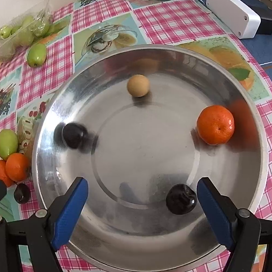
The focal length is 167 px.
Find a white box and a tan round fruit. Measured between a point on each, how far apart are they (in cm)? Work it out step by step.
White box: at (231, 12), depth ≈ 17.9 cm
Tan round fruit: at (138, 86), depth ≈ 17.4 cm
Offset across the image ≈ 20.1 cm
Depth offset = 17.9 - 17.4 = 0.5 cm
Total distance = sqrt(offset across the image^2 + depth offset^2) = sqrt(20.1^2 + 0.5^2) = 20.1 cm
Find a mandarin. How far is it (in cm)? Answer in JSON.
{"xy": [215, 124], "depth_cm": 13.5}
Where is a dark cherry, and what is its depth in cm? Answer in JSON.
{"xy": [181, 199], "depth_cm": 12.9}
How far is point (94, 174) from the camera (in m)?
0.17
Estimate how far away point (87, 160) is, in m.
0.18
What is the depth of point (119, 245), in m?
0.14
